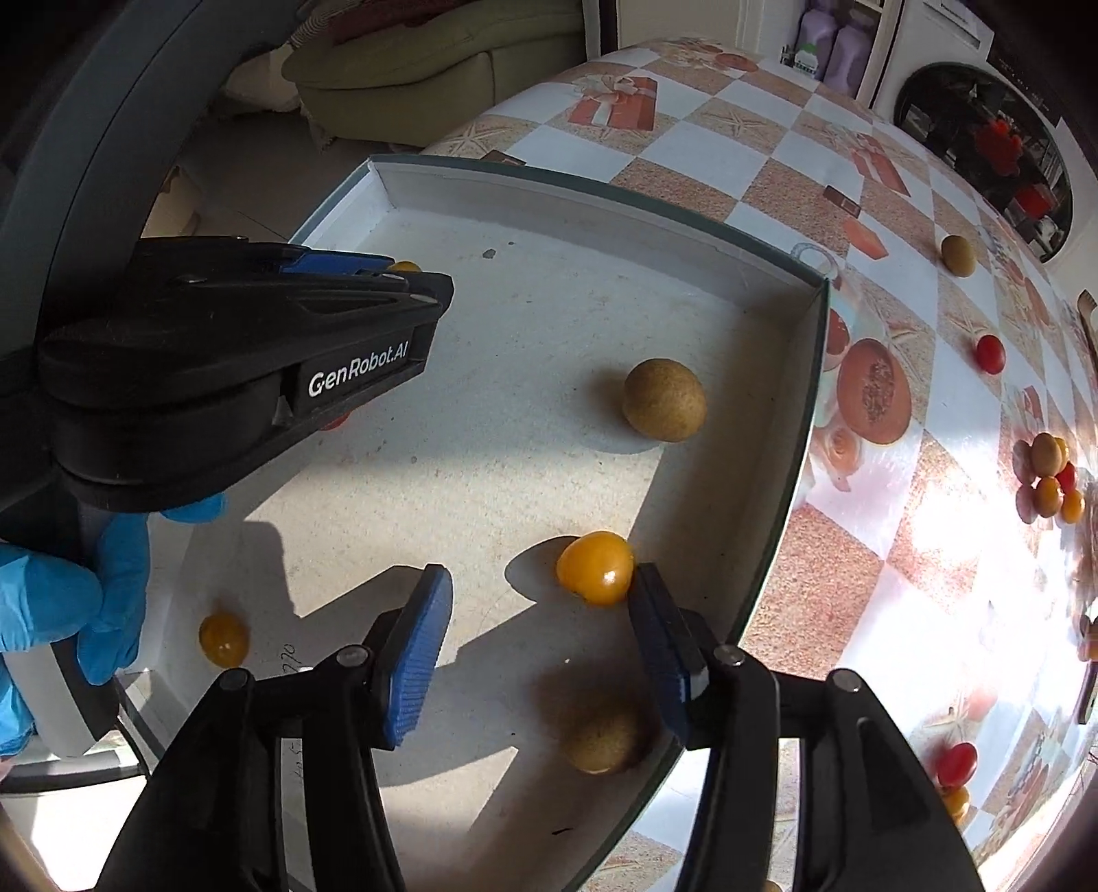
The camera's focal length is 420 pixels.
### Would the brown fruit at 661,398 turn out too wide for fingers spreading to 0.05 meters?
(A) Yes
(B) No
B

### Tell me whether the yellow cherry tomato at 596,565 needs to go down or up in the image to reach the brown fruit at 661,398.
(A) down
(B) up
B

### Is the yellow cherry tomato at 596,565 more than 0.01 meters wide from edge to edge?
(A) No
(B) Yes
B

